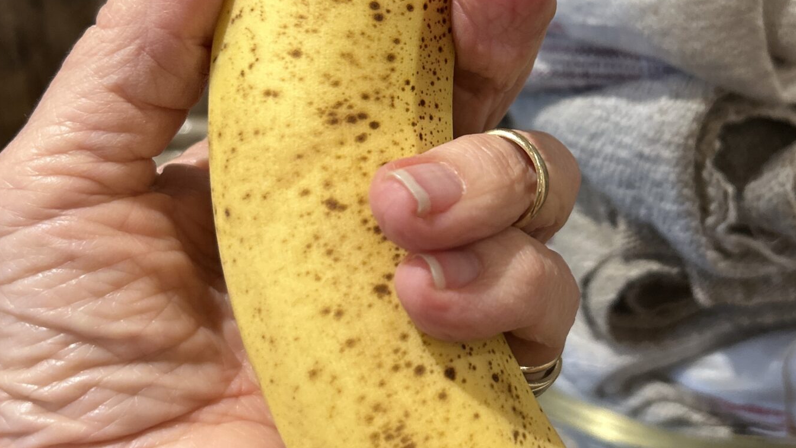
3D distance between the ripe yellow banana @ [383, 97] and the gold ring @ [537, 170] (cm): 3.3
